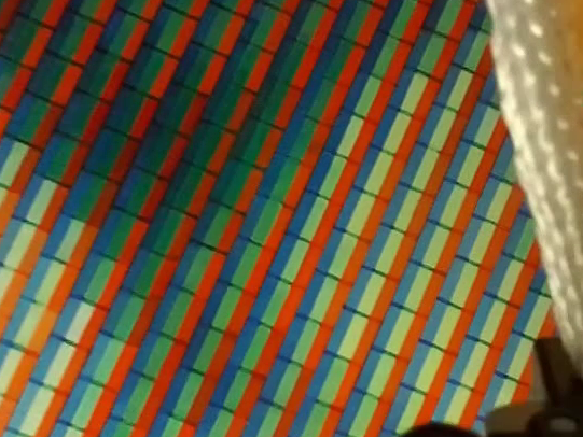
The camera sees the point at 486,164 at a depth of 30.1 in.
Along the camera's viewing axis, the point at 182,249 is 30.6 in out.
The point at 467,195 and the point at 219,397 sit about 12.0 in from each other.
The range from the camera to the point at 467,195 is 30.0 in.
